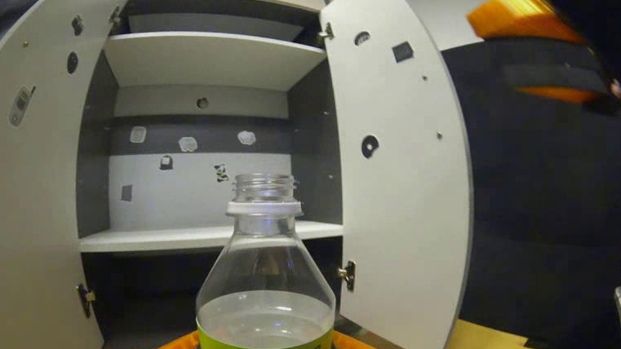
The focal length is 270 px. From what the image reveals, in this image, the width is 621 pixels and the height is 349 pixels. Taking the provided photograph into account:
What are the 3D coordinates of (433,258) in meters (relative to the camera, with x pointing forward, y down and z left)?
(0.286, 0.111, -0.159)

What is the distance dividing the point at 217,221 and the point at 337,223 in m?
0.303

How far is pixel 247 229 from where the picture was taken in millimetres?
100

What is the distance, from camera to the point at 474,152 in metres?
0.955

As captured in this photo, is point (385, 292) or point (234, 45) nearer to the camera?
point (385, 292)

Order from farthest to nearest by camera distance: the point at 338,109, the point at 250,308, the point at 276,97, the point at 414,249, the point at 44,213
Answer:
1. the point at 276,97
2. the point at 338,109
3. the point at 414,249
4. the point at 44,213
5. the point at 250,308

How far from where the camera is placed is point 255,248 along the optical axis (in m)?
0.096

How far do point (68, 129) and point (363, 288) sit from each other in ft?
1.741

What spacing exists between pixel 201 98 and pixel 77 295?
0.595 m

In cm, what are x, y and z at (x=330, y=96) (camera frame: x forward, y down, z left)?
(53.9, -19.1, -4.6)

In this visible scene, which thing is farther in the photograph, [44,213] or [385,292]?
[385,292]

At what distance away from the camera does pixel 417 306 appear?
291 mm

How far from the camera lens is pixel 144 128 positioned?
546 mm

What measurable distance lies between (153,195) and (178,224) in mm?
102

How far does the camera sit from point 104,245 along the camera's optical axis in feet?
0.881

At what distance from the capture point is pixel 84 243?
0.823 feet

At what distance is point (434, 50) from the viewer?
11.36 inches
